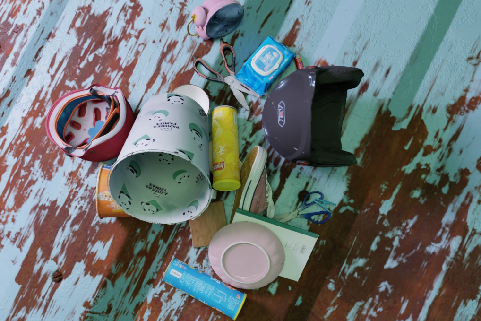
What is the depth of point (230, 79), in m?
1.180
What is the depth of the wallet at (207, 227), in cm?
115.1
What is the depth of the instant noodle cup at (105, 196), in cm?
113.1
